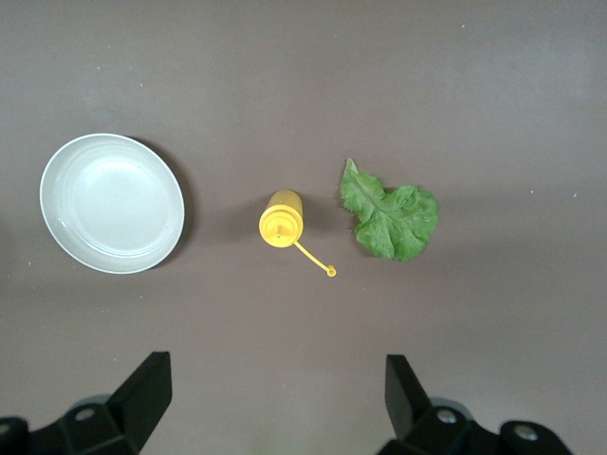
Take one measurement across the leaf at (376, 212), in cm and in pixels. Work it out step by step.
Real size ≈ 14.0 cm
Edge pixels: (342, 199), (429, 234)
Apparent size = √((429 - 342)² + (234 - 199)²) = 94 px
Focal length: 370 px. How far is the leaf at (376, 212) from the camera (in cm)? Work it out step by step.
Distance from the camera = focal length × real size / apparent size = 370 × 14.0 / 94 = 55.1 cm
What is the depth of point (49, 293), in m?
0.564
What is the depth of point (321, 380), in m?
0.607
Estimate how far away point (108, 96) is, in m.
0.494
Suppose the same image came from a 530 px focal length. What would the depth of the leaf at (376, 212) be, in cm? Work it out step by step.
Distance from the camera = focal length × real size / apparent size = 530 × 14.0 / 94 = 78.9 cm
